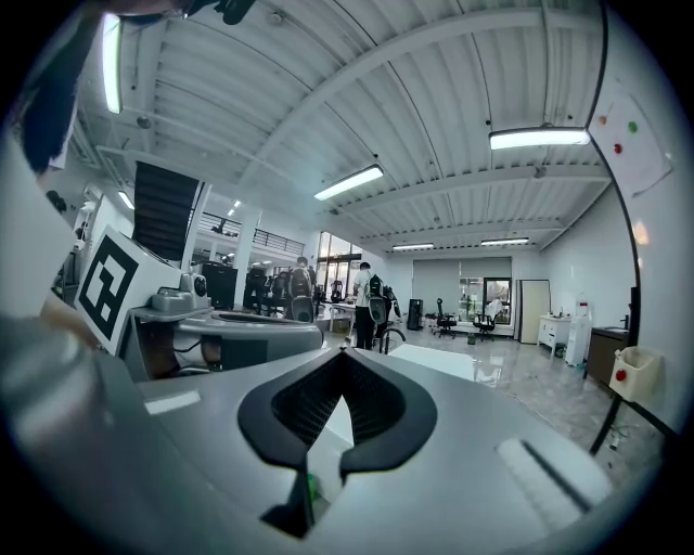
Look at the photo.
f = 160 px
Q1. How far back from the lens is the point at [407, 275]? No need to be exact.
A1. 486 cm

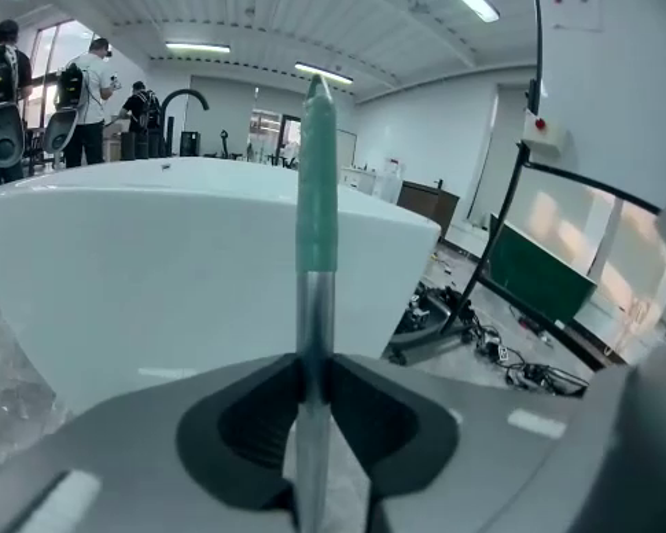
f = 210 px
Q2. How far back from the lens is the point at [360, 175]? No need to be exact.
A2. 417 cm

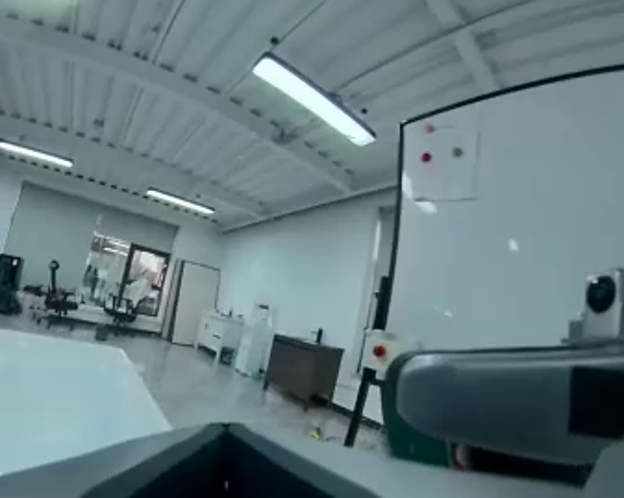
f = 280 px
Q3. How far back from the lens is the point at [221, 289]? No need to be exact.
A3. 482 cm

